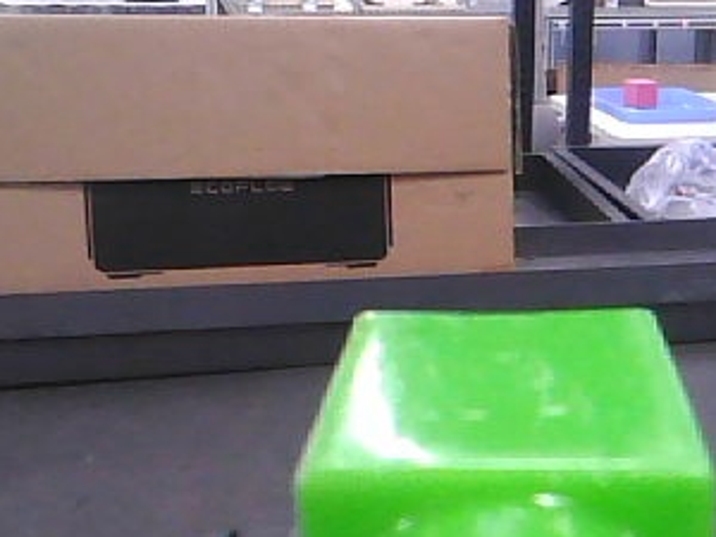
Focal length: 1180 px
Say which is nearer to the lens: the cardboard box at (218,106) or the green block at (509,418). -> the green block
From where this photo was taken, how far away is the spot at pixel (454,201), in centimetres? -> about 98.5 centimetres
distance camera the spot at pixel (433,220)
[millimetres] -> about 986 millimetres
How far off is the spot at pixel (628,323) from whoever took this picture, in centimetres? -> about 11.0 centimetres
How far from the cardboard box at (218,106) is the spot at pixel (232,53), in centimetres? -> about 4.2 centimetres
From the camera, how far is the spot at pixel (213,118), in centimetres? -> about 94.0 centimetres
